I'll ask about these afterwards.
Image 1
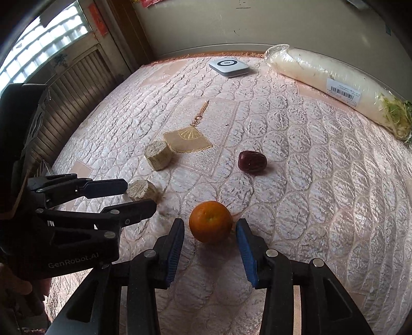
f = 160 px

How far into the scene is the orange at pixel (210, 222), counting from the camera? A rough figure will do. 0.11 m
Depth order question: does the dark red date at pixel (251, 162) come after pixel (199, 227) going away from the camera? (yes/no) yes
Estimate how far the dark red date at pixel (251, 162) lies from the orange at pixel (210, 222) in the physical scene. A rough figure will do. 0.07 m
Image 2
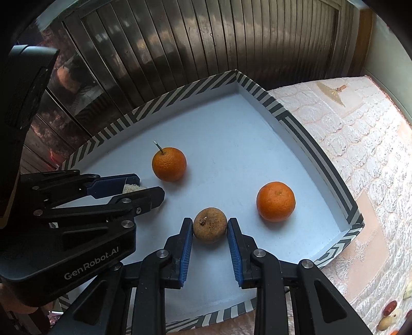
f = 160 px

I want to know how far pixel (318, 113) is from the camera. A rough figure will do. 0.17 m
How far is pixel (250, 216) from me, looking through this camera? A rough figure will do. 0.13 m
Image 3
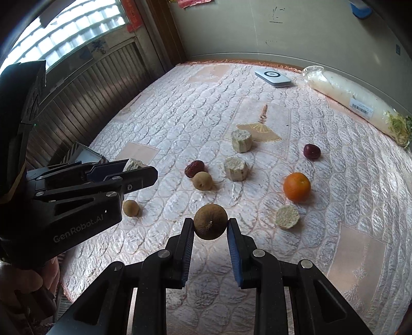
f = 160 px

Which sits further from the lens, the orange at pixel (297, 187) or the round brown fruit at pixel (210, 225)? the orange
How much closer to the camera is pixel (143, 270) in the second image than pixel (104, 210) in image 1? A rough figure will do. 0.04 m
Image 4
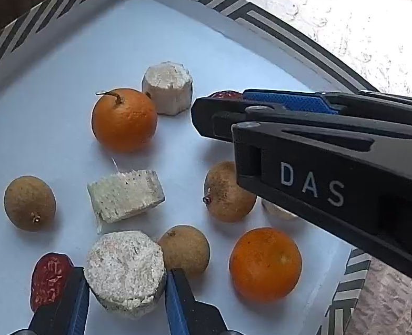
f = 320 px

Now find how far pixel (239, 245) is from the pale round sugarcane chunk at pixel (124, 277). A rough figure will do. 0.06 m
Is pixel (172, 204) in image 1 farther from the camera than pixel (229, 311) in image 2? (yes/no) yes
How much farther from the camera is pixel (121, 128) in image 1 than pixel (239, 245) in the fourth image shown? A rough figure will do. 0.11 m
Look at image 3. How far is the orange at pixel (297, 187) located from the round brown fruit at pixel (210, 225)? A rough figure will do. 0.11 m
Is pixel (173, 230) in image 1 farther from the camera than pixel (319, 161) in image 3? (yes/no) no
